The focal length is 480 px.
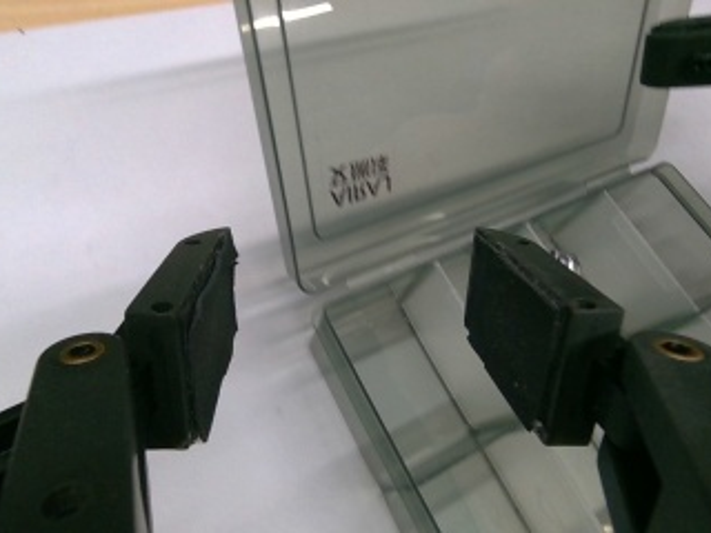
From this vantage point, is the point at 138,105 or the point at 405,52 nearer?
the point at 405,52

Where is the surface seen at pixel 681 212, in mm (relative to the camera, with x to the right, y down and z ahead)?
(159, -27, 246)

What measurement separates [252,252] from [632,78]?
0.195 meters

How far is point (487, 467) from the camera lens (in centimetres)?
19.8

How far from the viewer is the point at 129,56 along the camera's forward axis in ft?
0.807

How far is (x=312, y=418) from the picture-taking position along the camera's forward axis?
190mm

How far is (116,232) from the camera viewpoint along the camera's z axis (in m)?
0.202

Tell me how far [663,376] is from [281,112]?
0.403 feet

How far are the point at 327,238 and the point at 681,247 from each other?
188 millimetres

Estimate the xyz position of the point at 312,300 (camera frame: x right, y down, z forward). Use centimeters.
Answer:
(-1.9, 1.5, 21.2)

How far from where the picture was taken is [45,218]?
197mm

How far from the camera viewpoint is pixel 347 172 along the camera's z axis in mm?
173

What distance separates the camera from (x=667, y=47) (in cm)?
21.9

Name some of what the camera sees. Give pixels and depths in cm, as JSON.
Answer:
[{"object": "lid", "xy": [452, 114], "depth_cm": 18.8}]

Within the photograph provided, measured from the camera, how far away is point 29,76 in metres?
0.225

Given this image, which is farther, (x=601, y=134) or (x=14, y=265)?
(x=601, y=134)

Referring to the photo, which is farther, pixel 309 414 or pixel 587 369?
pixel 309 414

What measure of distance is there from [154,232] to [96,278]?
31mm
